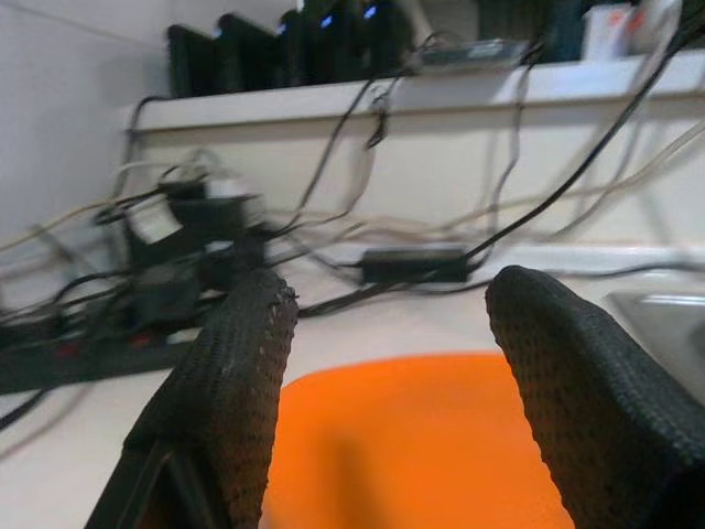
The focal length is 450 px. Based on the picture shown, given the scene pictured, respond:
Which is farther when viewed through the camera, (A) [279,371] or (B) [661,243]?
(B) [661,243]

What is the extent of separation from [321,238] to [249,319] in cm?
55.3

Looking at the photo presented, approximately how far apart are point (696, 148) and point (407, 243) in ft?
1.123

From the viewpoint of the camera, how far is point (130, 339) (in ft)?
1.215

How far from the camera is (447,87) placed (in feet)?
1.682

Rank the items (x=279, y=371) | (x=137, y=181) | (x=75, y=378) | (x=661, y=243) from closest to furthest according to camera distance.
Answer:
(x=279, y=371), (x=75, y=378), (x=661, y=243), (x=137, y=181)

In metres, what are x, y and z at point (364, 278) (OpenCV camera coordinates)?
(0.012, 0.014, 0.549)

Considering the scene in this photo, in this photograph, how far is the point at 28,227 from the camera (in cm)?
52.6

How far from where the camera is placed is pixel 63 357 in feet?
1.149

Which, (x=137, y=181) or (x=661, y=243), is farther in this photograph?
(x=137, y=181)

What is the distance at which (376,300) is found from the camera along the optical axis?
496 mm

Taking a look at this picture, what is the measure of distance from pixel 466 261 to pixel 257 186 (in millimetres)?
322

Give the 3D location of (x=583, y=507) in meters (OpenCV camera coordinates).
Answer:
(0.034, 0.036, 0.065)

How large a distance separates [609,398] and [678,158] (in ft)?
1.842

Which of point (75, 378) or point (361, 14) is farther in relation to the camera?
point (361, 14)

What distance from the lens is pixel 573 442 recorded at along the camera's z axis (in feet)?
0.221

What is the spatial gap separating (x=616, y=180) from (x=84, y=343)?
22.59 inches

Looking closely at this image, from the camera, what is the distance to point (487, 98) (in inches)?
19.88

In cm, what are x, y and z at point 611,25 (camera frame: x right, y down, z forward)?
(29.7, -27.9, 50.3)

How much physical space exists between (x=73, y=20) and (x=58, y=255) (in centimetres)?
32.1

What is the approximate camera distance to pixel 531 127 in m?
0.514

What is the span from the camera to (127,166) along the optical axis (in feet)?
2.011

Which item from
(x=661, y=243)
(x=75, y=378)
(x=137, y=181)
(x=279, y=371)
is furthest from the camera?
(x=137, y=181)
